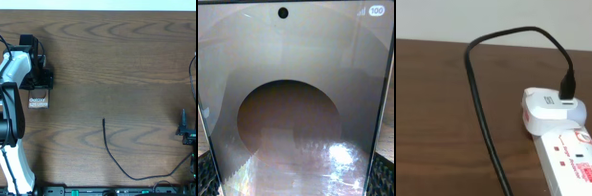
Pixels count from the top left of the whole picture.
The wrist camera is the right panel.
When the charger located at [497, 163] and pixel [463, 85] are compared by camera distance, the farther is pixel [463, 85].
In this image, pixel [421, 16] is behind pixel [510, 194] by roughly 27.5 cm.
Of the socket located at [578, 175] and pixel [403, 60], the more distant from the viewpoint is pixel [403, 60].
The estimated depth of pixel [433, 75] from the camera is 50.8 cm.
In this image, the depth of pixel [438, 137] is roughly 37.6 cm.
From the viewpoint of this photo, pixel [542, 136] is 35.4 cm away.
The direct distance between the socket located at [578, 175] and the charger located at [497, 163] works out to 8.9 cm.
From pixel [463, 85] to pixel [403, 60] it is 13.2 cm.
